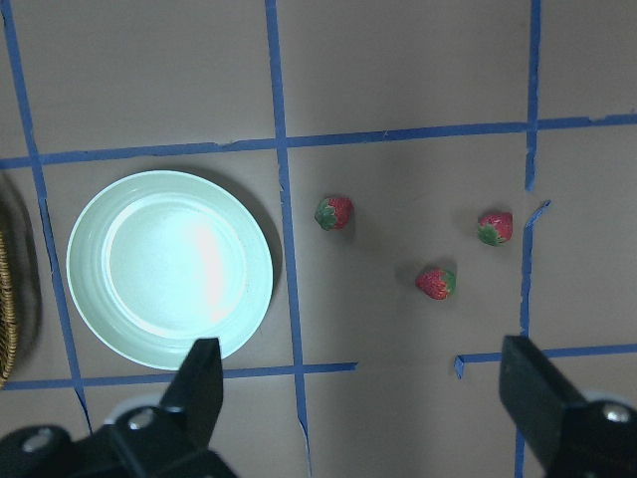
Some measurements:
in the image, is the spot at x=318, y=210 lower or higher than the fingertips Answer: higher
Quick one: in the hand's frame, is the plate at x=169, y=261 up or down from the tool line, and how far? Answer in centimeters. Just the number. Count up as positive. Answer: -4.9
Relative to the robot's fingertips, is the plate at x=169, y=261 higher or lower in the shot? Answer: higher
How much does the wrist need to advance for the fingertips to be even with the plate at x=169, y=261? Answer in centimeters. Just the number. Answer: 29.9
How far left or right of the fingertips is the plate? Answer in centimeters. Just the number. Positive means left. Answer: 17.5
